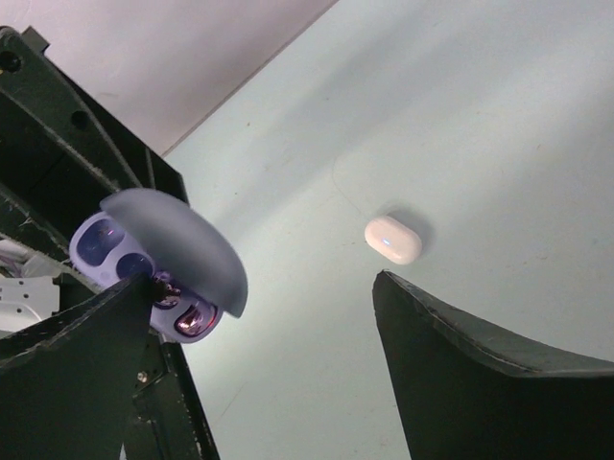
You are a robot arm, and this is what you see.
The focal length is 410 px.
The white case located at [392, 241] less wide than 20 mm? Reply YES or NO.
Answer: NO
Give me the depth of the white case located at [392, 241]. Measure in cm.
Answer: 44.8
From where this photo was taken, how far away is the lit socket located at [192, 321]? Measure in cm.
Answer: 15.4
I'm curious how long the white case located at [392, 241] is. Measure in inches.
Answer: 2.6
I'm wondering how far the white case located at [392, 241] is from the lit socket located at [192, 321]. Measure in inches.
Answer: 13.3
